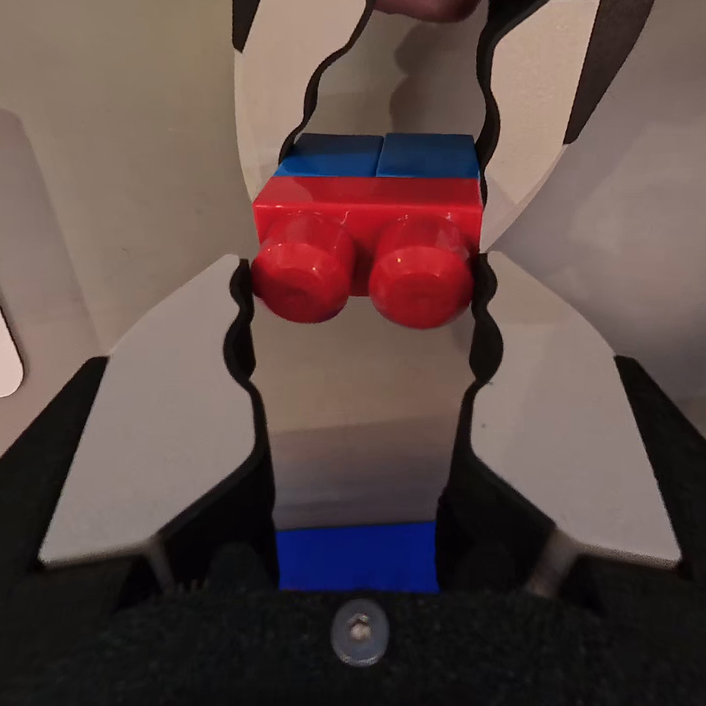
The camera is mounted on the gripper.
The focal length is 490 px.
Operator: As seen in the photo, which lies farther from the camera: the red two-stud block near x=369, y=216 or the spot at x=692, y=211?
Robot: the spot at x=692, y=211
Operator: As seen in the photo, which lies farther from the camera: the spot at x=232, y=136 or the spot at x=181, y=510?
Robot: the spot at x=232, y=136
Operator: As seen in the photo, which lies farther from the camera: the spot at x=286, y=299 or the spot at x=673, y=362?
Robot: the spot at x=673, y=362
